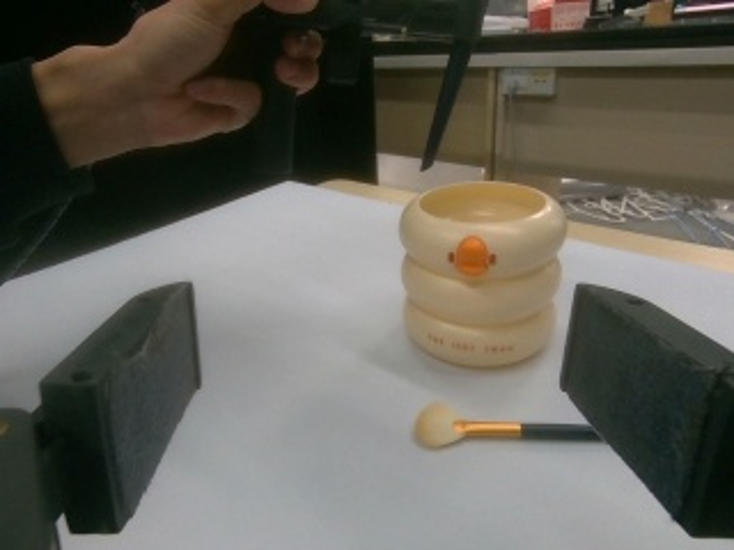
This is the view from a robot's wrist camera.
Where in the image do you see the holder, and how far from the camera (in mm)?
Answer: (480, 285), 295 mm
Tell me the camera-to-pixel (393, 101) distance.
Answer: I'd estimate 2354 mm.
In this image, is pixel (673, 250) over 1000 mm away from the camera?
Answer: no
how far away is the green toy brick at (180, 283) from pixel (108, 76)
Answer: I don't see a green toy brick.
